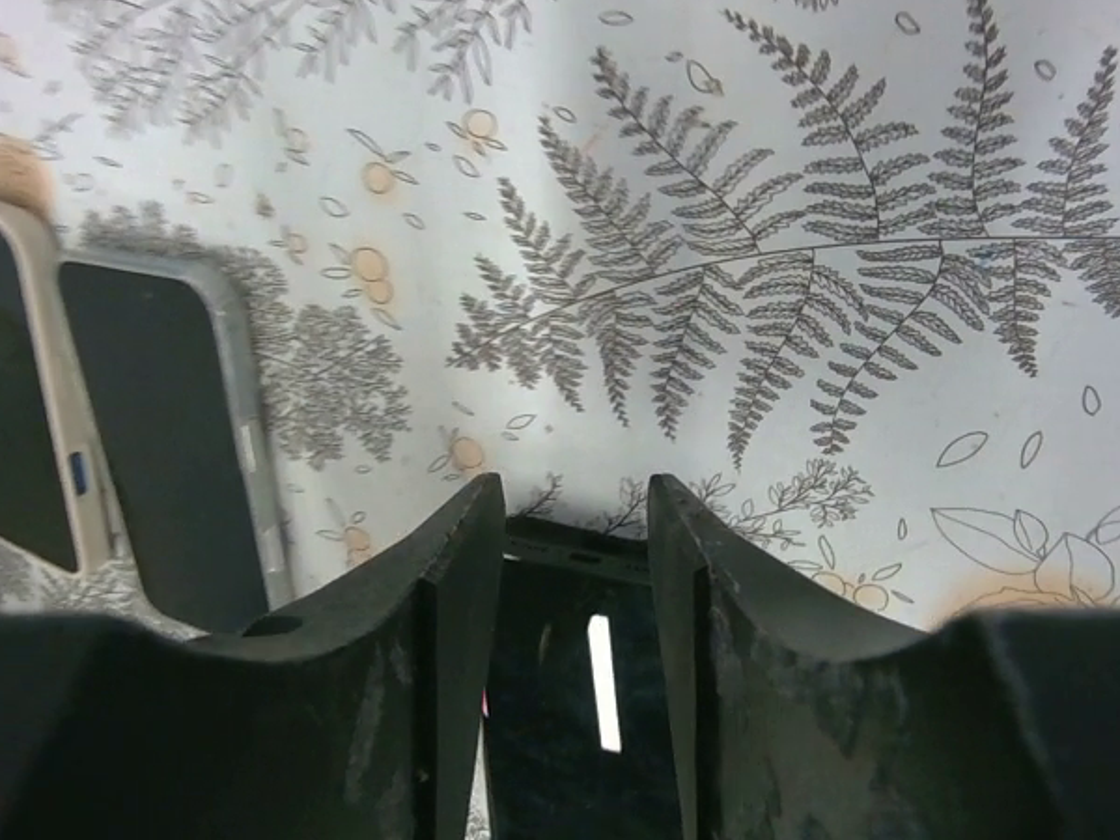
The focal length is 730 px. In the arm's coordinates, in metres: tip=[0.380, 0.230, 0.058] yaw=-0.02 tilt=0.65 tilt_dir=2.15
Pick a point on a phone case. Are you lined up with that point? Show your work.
Phone case: pixel (34, 247)
Spot straight below the gripper: (641, 419)
Error right in the picture ≈ -0.205 m
Error up in the picture ≈ 0.036 m
Picture right, in the arm's axes = (cos(yaw), sin(yaw)) = (cos(-0.02), sin(-0.02)) = (1.000, -0.020)
Picture up, in the arm's axes = (-sin(yaw), cos(yaw)) = (0.020, 1.000)
Move = error right * picture right + error up * picture up = -0.205 * (1.000, -0.020) + 0.036 * (0.020, 1.000) = (-0.204, 0.040) m
New position = tip + move = (0.380, 0.230) + (-0.204, 0.040) = (0.176, 0.270) m
Distance to move = sqrt((-0.204)^2 + 0.040^2) = 0.208 m
Lined up (within 0.02 m)? 0.208 >= 0.02, so no
